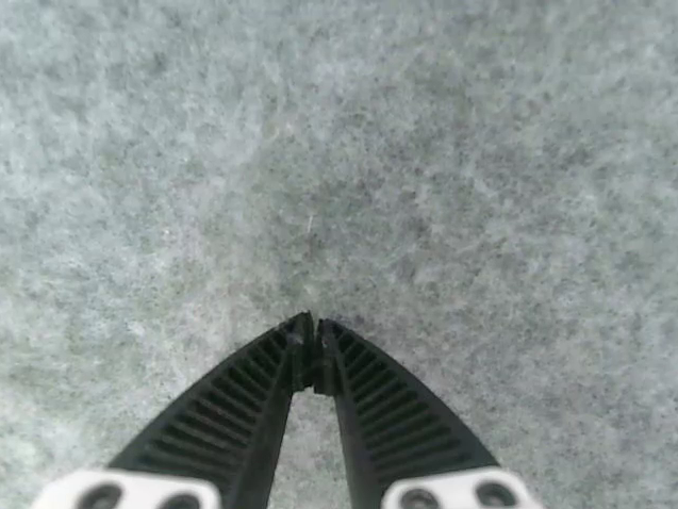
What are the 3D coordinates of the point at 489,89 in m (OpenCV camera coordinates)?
(0.037, -0.041, 0.121)

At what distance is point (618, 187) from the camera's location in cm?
12.3

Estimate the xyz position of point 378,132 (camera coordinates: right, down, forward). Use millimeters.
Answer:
(10, -32, 125)

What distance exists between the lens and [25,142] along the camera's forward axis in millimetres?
134

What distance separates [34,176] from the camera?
0.135 meters

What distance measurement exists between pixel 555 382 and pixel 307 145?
0.305ft

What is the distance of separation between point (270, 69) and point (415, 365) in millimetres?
89

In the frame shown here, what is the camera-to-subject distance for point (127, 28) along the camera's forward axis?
12.6 cm

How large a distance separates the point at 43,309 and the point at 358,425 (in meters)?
0.105

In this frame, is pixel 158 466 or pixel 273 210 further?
pixel 273 210

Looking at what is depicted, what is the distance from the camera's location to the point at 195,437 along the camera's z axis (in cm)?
8.7

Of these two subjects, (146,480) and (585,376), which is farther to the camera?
(585,376)

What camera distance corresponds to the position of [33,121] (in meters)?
0.132

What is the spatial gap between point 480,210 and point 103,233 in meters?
0.104

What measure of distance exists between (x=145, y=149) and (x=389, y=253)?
0.237ft

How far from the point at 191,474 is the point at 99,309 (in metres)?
0.079

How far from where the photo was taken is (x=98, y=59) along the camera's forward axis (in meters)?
0.128

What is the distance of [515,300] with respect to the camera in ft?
0.427

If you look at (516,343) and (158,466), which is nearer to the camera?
(158,466)

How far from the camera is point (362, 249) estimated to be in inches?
5.17

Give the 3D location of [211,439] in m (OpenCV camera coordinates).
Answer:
(-0.023, 0.033, 0.087)
